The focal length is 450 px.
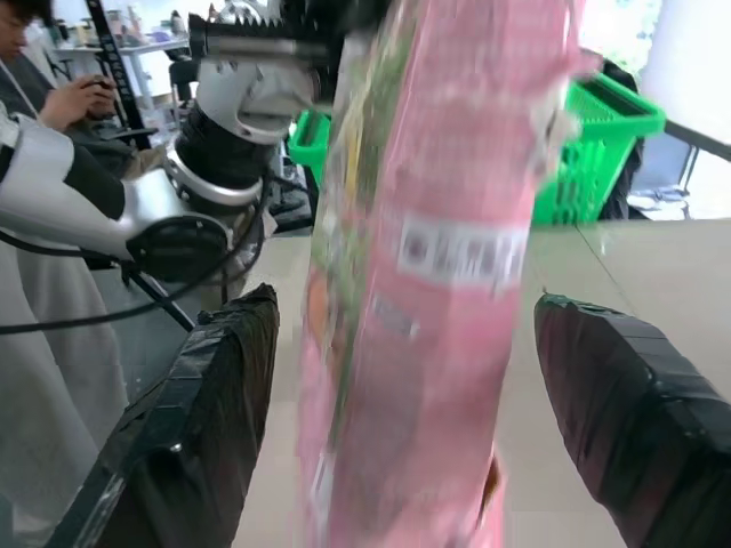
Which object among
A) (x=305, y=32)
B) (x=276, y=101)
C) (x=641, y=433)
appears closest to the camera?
(x=641, y=433)

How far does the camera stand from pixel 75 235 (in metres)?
0.283

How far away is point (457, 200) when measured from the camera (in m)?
0.073

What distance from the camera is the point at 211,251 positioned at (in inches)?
12.49

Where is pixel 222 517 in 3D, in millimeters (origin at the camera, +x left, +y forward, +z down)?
(21, 66, 37)

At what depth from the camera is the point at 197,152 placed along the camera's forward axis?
0.936 ft

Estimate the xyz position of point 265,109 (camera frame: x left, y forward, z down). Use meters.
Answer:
(0.053, 0.252, -0.092)

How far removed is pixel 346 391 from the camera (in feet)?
0.282

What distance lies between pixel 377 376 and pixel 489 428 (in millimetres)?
24

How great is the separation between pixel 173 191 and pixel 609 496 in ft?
0.985

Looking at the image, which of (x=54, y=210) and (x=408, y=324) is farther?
(x=54, y=210)

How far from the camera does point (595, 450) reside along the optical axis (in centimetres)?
7.5

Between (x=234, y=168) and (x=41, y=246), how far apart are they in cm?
13.8

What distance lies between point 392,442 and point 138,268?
281mm

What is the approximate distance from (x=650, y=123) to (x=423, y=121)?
51.5 cm

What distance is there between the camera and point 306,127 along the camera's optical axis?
0.570 metres

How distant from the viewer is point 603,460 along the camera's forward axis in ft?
0.238

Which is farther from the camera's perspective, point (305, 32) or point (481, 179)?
point (305, 32)

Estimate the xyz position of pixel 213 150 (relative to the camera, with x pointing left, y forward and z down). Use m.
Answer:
(0.092, 0.280, -0.077)

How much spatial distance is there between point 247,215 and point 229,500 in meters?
0.278

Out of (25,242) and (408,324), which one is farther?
(25,242)

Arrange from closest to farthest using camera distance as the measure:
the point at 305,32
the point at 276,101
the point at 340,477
the point at 340,477
the point at 305,32
the point at 276,101

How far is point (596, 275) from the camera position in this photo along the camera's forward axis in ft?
1.522
